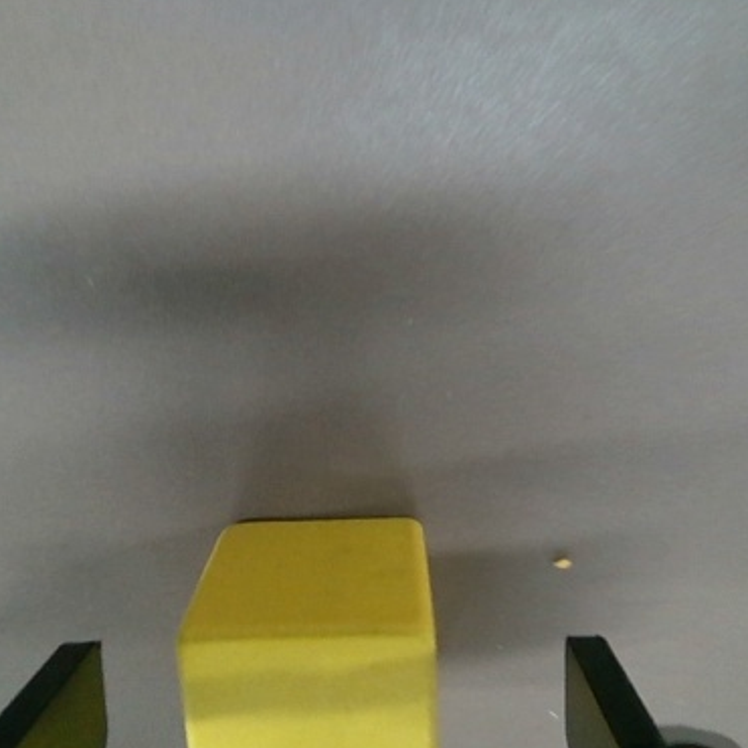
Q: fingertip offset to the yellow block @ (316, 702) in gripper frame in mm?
3 to the left, then 3 down, then 14 back
